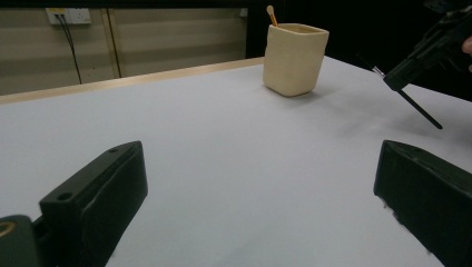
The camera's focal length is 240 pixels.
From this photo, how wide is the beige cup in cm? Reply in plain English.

I'd say 9.9 cm.

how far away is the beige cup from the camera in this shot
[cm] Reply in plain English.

Around 37.6 cm.

